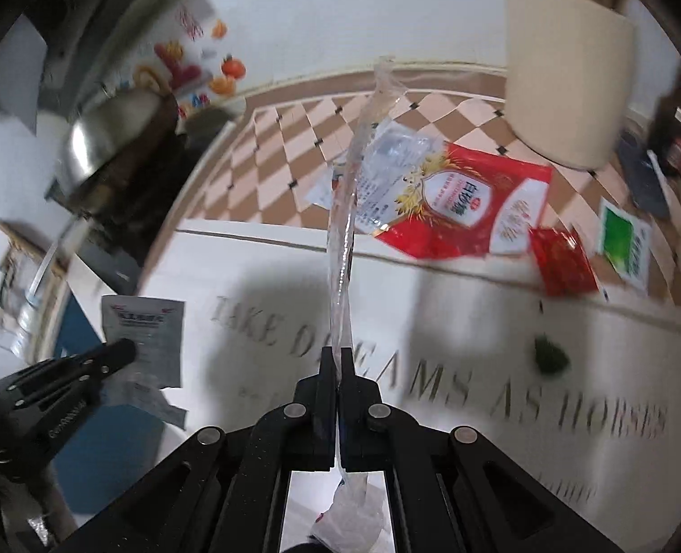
Figure out whether the small red sachet or the point at (255, 132) is nearer the camera.

The closer one is the small red sachet.

Who is nearer to the camera, the dark green scrap or the point at (310, 333)?

I'd say the dark green scrap.

Distance between the point at (475, 419) and the point at (149, 259) please
(Unit: cm) No need to be exact.

Just about 51 cm.

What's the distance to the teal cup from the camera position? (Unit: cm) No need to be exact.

There isn't a teal cup in this view.

